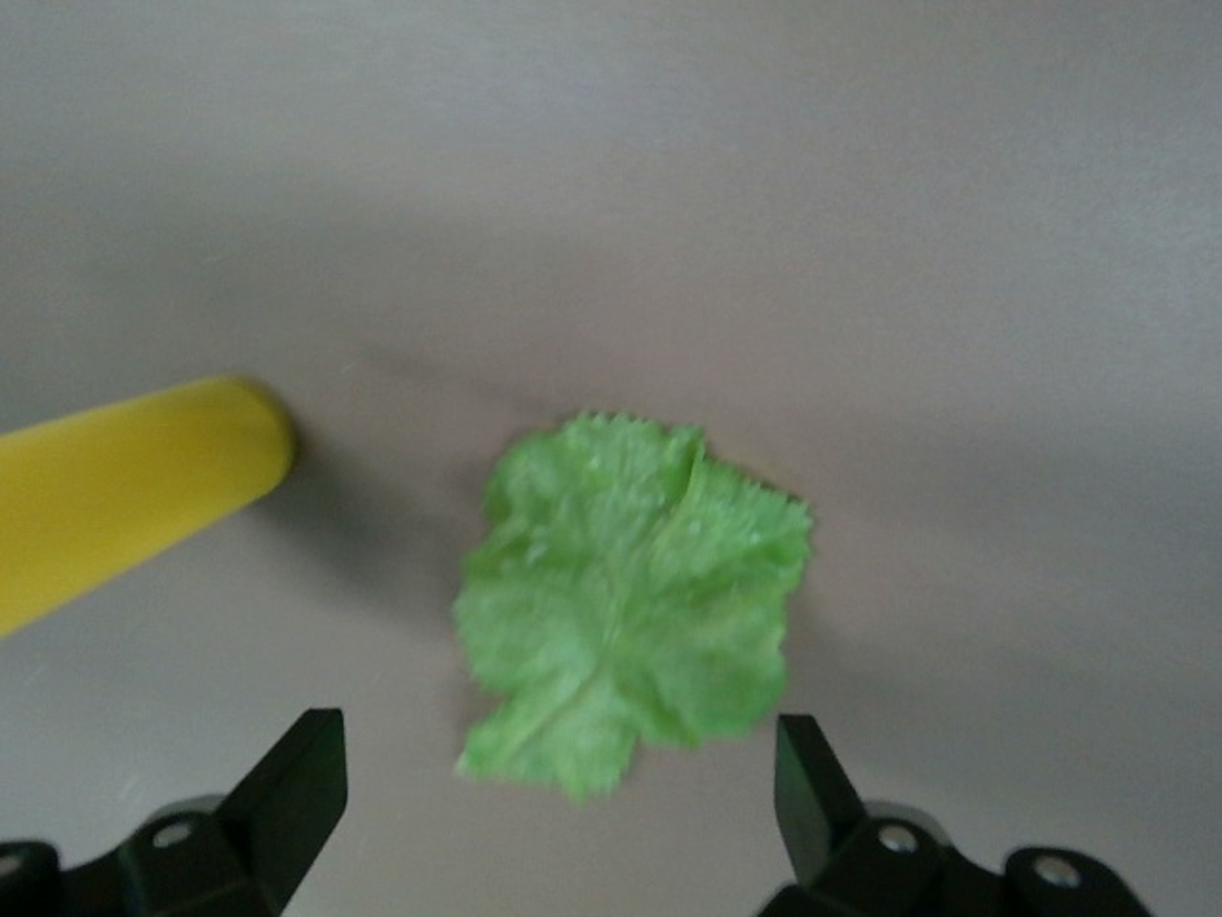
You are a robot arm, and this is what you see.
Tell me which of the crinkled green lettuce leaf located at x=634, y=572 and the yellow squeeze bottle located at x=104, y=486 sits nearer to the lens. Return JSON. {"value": "yellow squeeze bottle"}
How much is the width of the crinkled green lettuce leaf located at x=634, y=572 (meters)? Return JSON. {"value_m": 0.111}
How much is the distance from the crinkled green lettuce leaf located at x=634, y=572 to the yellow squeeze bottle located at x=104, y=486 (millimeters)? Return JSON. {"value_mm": 158}
